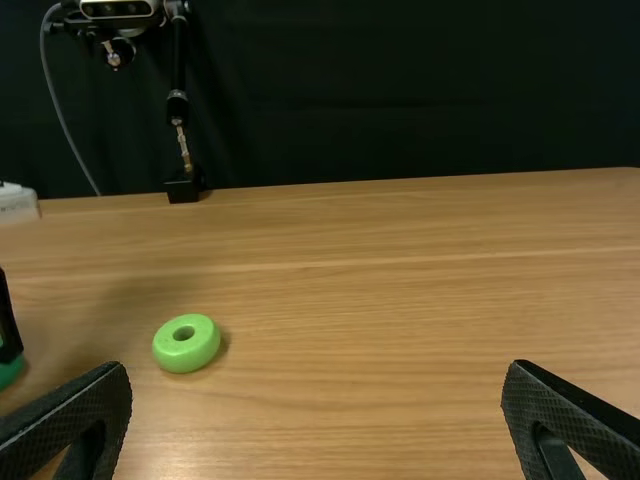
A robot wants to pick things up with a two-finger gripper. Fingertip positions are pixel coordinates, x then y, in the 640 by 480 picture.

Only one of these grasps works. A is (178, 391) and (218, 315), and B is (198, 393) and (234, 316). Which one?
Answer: A

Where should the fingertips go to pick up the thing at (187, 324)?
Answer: [[142, 366], [232, 332]]

